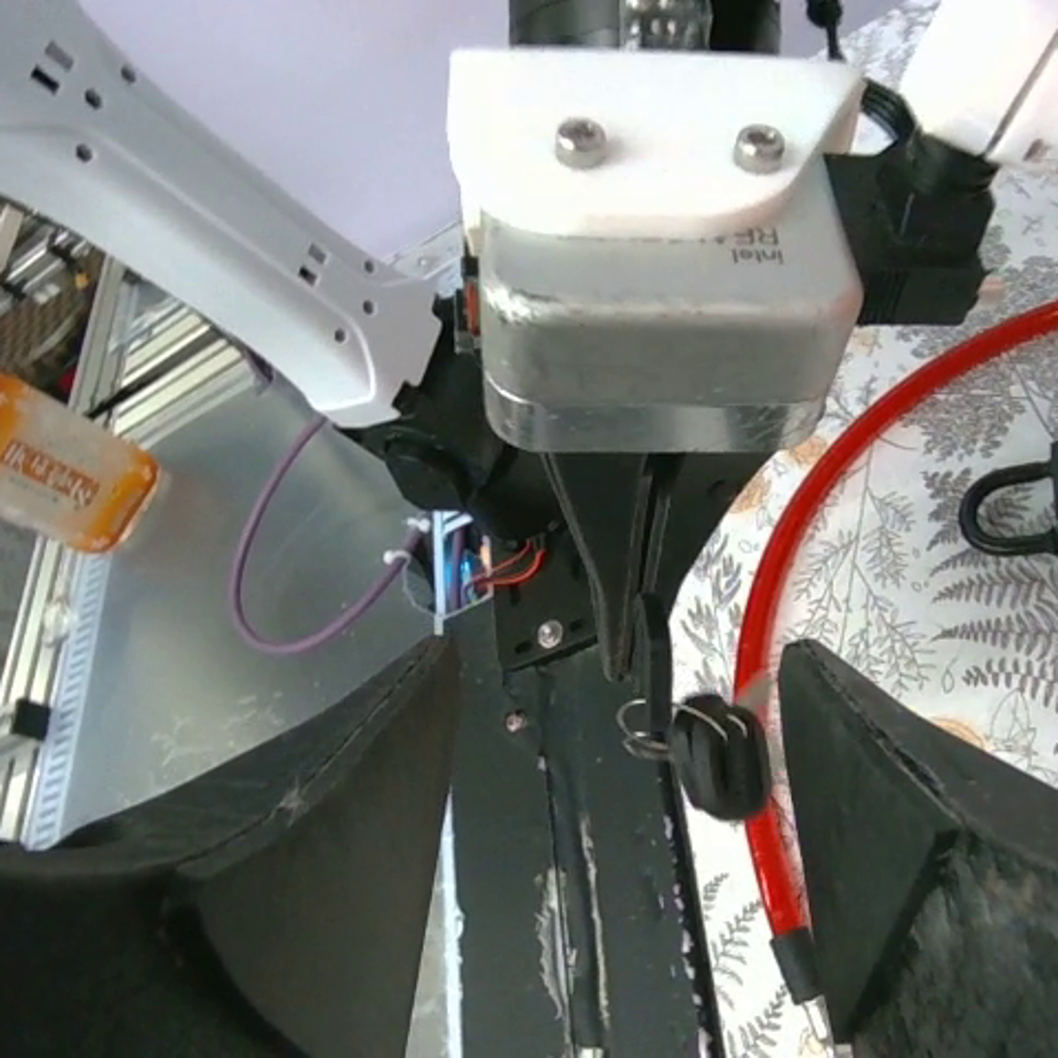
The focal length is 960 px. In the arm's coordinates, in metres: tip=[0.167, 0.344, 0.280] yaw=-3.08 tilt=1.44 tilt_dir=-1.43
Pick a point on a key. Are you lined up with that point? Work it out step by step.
Key: at (713, 754)
Spot straight below the gripper: (984, 918)
Gap right in the image ≈ -0.019 m
Gap up in the image ≈ 0.009 m
Image right, in the arm's axes = (cos(yaw), sin(yaw)) = (cos(-3.08), sin(-3.08)) = (-0.998, -0.062)
Image up, in the arm's axes = (-sin(yaw), cos(yaw)) = (0.062, -0.998)
Move = gap right · image right + gap up · image up = -0.019 · (-0.998, -0.062) + 0.009 · (0.062, -0.998) = (0.020, -0.008) m
Goal = tip + move = (0.167, 0.344) + (0.020, -0.008) = (0.187, 0.336) m
Distance to move = √(0.020² + (-0.008)²) = 0.022 m
Lined up (within 0.02 m)? 0.022 ≥ 0.02, so no
